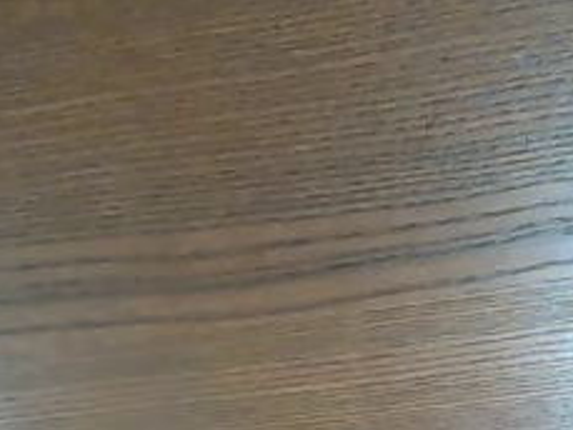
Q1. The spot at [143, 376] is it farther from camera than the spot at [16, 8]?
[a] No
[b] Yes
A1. [b] Yes

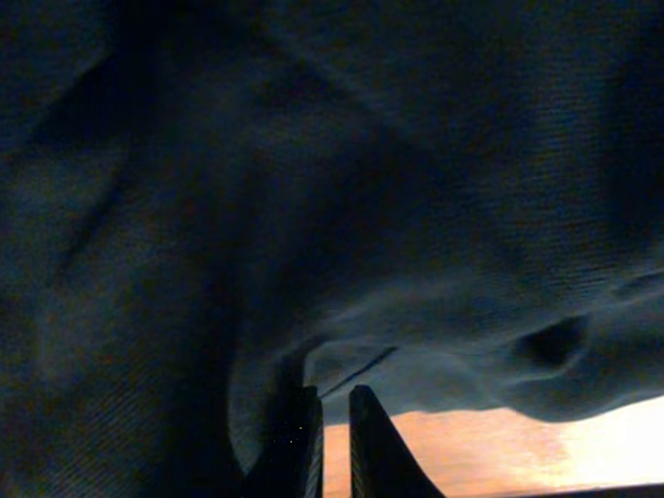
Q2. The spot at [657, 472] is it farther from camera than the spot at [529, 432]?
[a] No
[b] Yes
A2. [b] Yes

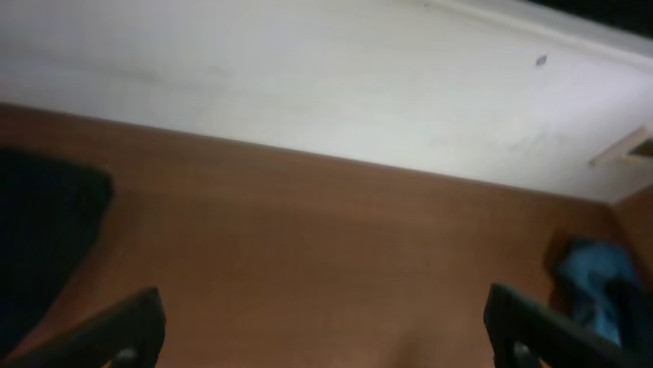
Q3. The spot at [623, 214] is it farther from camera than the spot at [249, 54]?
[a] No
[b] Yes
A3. [b] Yes

